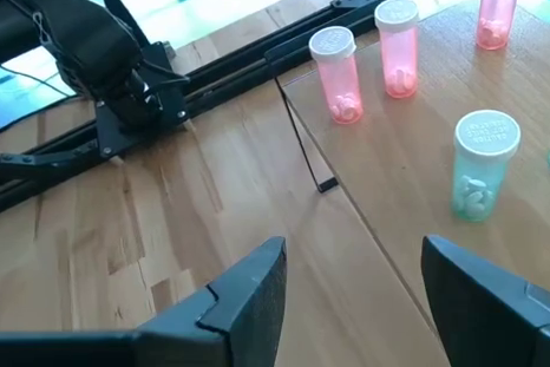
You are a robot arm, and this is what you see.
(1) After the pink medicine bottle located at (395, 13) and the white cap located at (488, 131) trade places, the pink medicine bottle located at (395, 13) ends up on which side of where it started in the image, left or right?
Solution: right
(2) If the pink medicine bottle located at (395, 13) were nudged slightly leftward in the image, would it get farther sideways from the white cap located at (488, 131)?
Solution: yes
